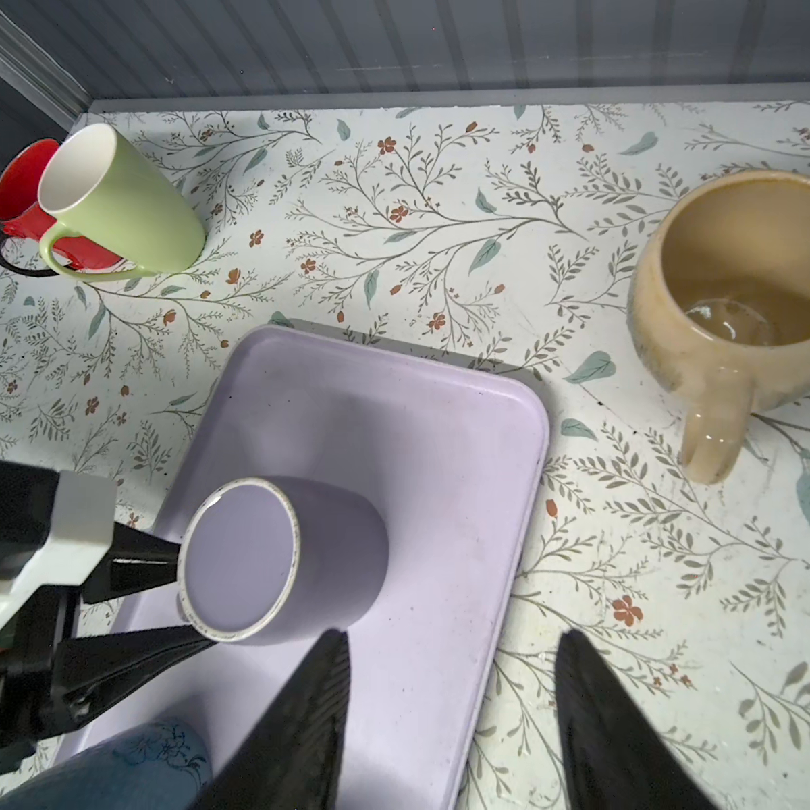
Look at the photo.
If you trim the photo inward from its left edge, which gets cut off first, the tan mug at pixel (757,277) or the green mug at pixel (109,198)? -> the green mug
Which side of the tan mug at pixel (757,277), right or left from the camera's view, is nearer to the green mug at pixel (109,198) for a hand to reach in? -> left
